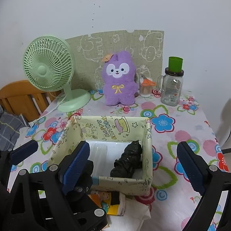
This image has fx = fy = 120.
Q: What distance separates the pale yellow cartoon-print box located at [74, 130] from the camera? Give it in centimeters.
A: Approximately 28.4 centimeters.
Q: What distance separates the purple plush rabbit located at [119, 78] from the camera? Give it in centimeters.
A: Approximately 44.7 centimeters.
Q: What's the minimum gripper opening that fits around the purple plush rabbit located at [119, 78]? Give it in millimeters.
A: Approximately 124 millimeters.
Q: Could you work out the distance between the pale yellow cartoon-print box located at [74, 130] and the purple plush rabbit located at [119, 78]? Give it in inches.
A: Approximately 10.0 inches.
